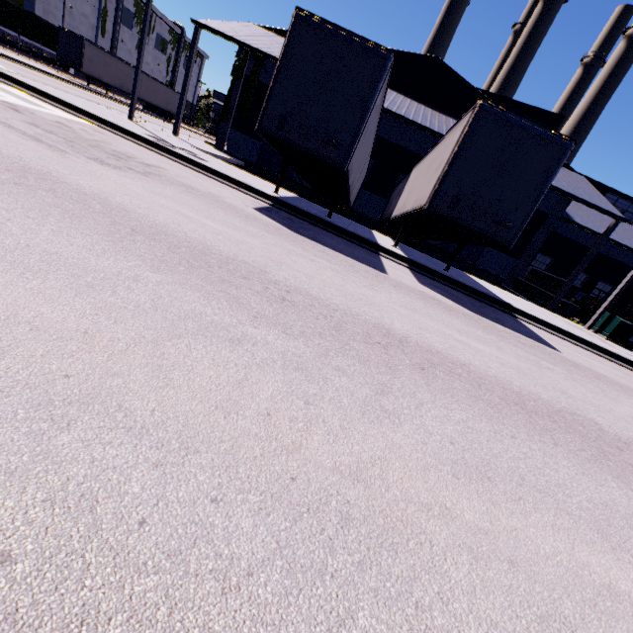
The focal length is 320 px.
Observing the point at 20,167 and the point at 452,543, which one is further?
the point at 20,167

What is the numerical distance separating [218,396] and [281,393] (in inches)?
17.6

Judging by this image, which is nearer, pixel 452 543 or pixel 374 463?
pixel 452 543

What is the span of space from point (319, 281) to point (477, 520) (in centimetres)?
369

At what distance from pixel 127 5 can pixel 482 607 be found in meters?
79.4

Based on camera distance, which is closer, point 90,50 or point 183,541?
point 183,541

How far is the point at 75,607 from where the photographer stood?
0.94 meters

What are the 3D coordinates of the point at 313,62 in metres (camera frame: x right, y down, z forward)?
(-0.09, -6.26, 7.81)

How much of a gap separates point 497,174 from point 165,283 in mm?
8722

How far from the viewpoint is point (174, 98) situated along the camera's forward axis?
4191 cm

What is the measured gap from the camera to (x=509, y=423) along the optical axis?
323 cm

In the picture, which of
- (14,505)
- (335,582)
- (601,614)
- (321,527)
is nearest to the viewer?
(14,505)

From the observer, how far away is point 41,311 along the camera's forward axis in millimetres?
1951

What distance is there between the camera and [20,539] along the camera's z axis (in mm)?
1017

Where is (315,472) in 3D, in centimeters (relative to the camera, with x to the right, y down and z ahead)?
(-1, 84, 172)

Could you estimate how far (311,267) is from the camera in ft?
18.1

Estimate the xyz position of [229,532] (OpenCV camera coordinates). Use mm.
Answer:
(-351, 876, 1283)

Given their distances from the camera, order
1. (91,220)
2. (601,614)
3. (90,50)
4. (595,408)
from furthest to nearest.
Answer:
1. (90,50)
2. (595,408)
3. (91,220)
4. (601,614)

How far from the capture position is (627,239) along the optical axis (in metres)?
22.8

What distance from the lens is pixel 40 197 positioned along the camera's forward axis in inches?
137

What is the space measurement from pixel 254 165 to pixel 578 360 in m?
22.8

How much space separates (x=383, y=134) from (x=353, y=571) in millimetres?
24839

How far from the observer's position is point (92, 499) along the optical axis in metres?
1.19
